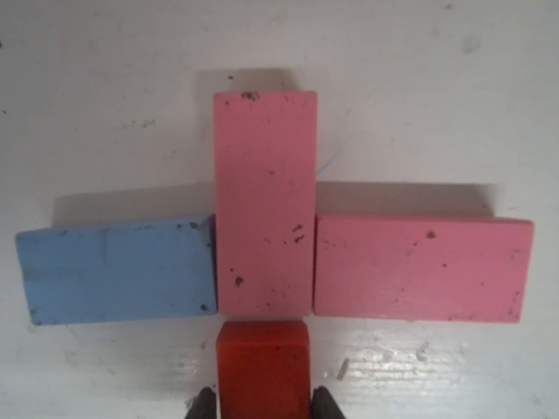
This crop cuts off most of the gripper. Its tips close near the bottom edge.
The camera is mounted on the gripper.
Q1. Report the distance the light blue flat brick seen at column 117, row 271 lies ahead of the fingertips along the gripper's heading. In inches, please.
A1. 0.4 in

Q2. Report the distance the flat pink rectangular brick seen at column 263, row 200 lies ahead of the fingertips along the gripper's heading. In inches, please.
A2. 0.5 in

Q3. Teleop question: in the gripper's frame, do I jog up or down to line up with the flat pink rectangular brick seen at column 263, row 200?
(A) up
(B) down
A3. A

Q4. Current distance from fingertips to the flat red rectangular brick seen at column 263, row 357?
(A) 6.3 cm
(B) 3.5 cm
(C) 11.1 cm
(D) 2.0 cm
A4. D

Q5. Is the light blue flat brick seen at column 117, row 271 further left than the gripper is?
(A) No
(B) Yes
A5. B

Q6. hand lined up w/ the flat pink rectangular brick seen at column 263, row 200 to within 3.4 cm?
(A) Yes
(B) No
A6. B

